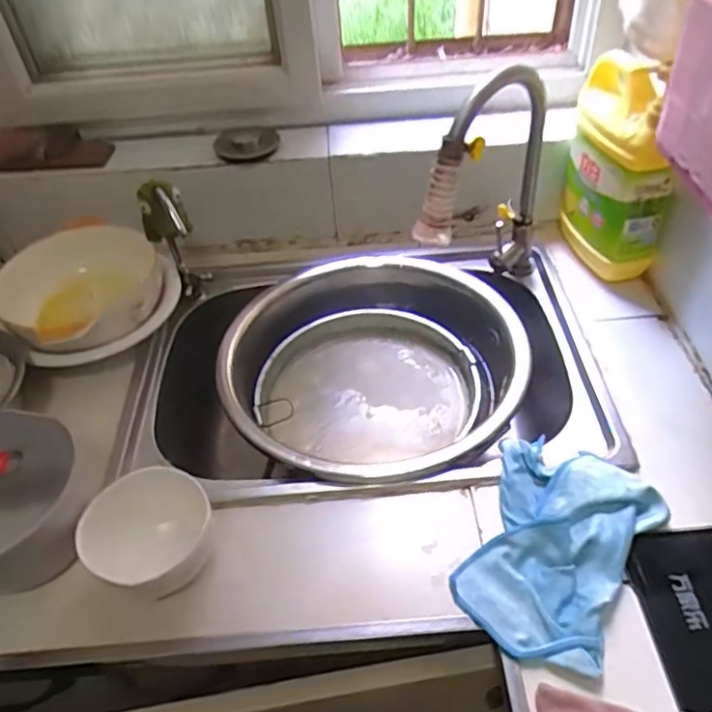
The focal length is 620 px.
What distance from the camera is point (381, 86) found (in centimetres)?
79.1

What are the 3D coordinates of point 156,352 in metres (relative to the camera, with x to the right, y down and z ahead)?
(-0.225, -0.004, 0.702)

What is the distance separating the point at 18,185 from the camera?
748 mm

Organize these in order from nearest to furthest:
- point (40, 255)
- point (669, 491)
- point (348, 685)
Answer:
point (348, 685)
point (669, 491)
point (40, 255)

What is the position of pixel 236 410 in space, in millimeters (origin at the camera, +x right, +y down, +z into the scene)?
(-126, 57, 656)

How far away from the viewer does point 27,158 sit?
740 mm

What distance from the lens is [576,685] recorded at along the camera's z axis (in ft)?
1.48

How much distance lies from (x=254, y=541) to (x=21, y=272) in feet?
1.44

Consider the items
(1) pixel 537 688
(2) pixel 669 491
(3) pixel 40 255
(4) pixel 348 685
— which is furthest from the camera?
(3) pixel 40 255

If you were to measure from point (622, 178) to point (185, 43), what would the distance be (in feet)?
1.79

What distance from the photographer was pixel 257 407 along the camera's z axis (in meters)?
0.70

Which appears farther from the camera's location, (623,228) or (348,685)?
(623,228)

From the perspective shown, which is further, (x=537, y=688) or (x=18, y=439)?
(x=18, y=439)

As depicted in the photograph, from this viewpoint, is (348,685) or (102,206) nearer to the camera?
(348,685)

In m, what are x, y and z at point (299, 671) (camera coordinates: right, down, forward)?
(-0.049, 0.277, 0.539)

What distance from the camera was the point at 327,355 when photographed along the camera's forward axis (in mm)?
778

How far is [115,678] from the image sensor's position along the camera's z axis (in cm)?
59.6

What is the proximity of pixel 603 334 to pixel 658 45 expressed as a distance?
29.4cm

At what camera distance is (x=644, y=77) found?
0.59 metres

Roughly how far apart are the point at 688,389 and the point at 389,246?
1.327 ft

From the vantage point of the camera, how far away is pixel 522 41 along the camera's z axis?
920 millimetres

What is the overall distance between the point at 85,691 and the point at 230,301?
45.0 cm

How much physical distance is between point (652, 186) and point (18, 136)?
2.412 feet
